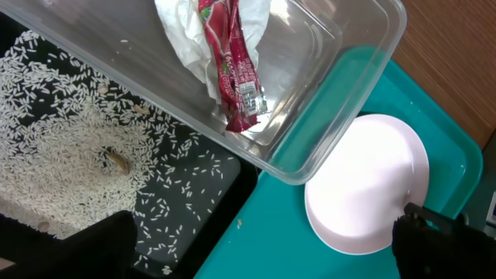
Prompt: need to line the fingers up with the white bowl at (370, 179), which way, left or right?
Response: right

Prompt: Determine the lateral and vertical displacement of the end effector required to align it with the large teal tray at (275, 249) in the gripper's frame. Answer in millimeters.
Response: 12 right and 213 down

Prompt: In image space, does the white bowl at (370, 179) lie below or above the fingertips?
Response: above

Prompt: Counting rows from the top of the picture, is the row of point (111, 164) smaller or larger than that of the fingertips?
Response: smaller

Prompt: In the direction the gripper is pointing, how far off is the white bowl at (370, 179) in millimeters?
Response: 228

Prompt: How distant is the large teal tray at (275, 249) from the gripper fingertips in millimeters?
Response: 272

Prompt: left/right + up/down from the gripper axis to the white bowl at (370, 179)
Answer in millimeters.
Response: 142 right and 148 down

